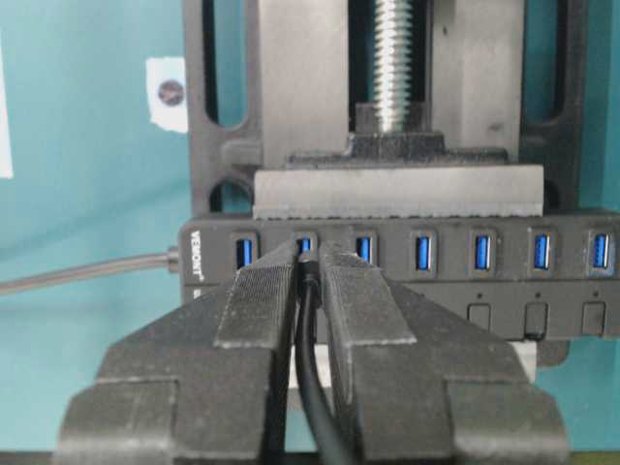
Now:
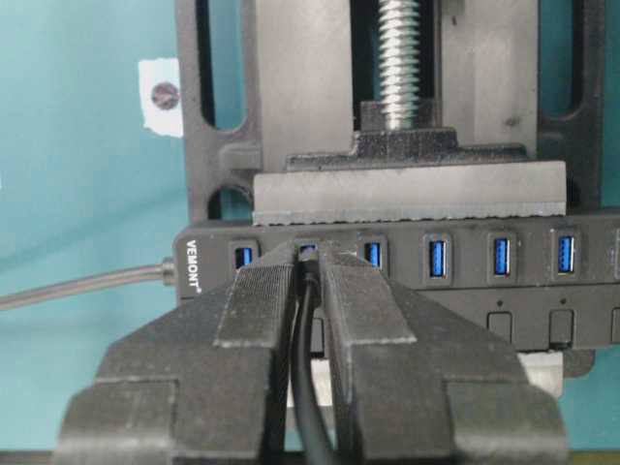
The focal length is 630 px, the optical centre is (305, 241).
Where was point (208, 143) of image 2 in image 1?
[211, 139]
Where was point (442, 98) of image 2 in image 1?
[431, 103]
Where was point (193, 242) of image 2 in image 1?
[197, 233]
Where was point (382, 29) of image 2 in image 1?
[377, 38]
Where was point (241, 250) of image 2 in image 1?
[242, 242]
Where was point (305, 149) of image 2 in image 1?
[303, 148]
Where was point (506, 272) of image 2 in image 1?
[486, 267]
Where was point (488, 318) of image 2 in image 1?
[469, 309]
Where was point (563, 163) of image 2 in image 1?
[541, 167]
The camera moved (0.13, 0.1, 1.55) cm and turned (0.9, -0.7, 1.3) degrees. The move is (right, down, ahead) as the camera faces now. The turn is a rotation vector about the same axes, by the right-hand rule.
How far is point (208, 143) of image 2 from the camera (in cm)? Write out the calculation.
Same point in image 1: (211, 139)
Lens distortion: small
With the camera's turn undone = (211, 139) rotated by (-0.9, 0.7, -1.3) degrees = (217, 151)
Shift in x = 217 − 208 = 9 px, too small to triangulate
Estimated depth ≈ 24.5 cm
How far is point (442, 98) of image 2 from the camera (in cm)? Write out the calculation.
Same point in image 1: (431, 103)
Lens distortion: small
With the camera's turn undone = (431, 103) rotated by (-0.9, 0.7, -1.3) degrees = (436, 110)
Shift in y = 110 − 98 = 12 px
Pixels from centre = 110 − 241 = -131 px
Depth = (focal length × move down − pixels from centre × move ahead) / shift = (630 × 0.1 − (-131) × 1.55) / 12 = (63 − (-203.05)) / 12 = 266.05 / 12 = 22.2 cm
